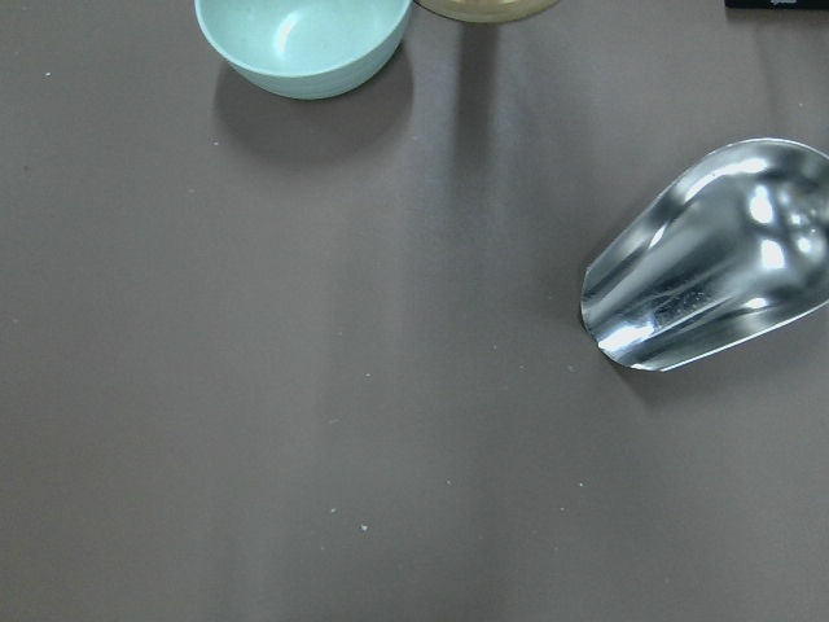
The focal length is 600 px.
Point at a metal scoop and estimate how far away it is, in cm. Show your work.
Position in the image: (720, 264)
Edge pixels: (680, 175), (746, 340)
Size in pixels = √((746 - 680)² + (340 - 175)²) = 178 px
Physical size ≈ 9.5 cm
Distance = focal length × physical size / size in pixels = 600 × 9.5 / 178 = 32.0 cm
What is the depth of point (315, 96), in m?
0.372
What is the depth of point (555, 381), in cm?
33.6
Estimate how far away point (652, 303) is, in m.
0.322
